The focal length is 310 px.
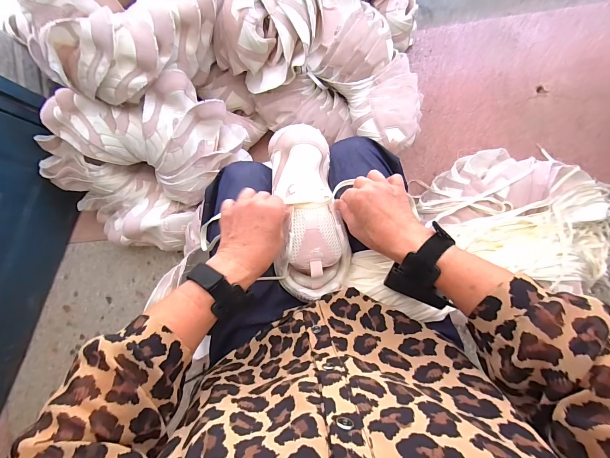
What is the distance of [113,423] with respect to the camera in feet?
0.740

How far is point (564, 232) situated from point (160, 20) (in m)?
0.954

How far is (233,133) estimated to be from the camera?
29.27 inches

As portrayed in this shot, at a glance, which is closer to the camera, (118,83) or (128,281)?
(118,83)

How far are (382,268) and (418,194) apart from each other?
0.515m

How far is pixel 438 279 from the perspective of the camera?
0.970 ft

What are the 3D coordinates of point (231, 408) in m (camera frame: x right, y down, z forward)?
(-0.059, 0.144, 0.246)

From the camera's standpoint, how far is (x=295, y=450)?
18.0 cm

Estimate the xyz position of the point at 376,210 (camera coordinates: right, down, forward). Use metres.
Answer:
(0.080, -0.021, 0.340)

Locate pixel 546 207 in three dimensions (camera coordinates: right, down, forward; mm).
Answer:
(552, -50, 700)

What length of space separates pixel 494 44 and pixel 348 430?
105.7cm

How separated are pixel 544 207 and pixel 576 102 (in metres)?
0.366

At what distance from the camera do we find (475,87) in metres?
0.858

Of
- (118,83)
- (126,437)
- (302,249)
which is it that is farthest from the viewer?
(118,83)

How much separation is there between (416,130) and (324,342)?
547mm

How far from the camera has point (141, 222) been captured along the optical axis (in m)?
0.727

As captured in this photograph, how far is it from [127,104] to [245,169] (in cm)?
37.8

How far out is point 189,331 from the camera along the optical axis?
275mm

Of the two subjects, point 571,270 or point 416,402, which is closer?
point 416,402

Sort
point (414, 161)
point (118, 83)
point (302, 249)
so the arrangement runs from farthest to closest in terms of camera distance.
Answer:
1. point (414, 161)
2. point (118, 83)
3. point (302, 249)

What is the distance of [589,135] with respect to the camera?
0.818 meters

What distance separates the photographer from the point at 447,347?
11.63 inches

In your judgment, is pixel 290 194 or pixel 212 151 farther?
pixel 212 151
